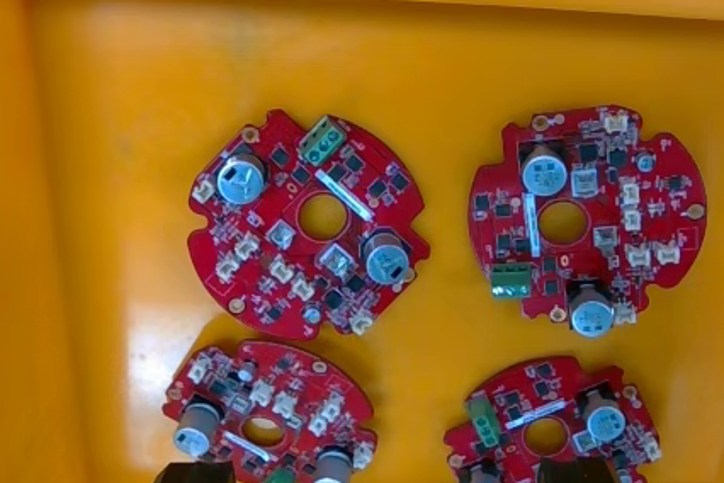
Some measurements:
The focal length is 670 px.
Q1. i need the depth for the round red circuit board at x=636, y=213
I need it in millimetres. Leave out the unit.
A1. 255

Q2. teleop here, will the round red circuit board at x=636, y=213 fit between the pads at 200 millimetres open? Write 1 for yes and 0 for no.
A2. 1

